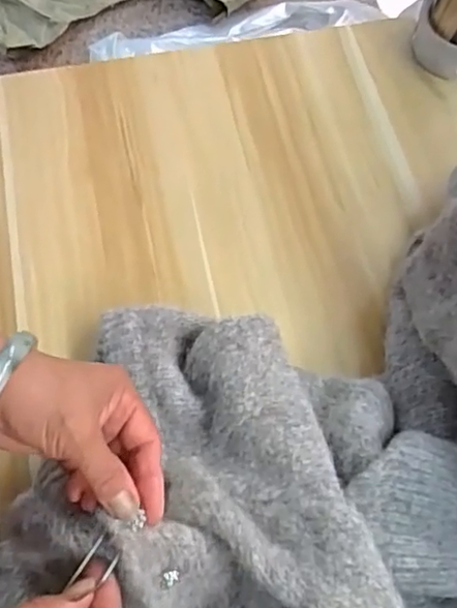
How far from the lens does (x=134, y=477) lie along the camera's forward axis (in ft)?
1.25

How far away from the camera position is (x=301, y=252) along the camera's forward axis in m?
0.58

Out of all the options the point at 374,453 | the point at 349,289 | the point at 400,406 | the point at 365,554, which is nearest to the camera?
the point at 365,554

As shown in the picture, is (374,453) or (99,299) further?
(99,299)

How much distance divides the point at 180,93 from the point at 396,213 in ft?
0.79

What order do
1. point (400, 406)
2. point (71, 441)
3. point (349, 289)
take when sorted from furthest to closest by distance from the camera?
point (349, 289)
point (400, 406)
point (71, 441)

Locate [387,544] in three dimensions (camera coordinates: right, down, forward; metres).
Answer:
(0.098, 0.148, 0.405)

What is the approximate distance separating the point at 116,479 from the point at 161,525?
48 mm

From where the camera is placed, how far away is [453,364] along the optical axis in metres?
0.44

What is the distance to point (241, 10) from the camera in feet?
5.09

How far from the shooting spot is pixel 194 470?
435 millimetres

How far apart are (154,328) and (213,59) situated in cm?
30.5

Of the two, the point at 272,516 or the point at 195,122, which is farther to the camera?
the point at 195,122

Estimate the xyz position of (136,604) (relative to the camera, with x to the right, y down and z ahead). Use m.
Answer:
(-0.050, 0.165, 0.367)

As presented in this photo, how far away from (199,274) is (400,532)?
10.86 inches

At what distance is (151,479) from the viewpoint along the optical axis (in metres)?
0.38

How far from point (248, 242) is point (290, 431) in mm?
213

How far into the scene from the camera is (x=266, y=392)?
449mm

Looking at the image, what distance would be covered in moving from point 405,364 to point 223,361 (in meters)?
0.15

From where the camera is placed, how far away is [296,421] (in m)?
0.44

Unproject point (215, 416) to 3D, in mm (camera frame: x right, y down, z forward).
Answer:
(-9, 79, 460)

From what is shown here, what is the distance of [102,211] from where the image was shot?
0.59m

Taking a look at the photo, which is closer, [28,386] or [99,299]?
[28,386]
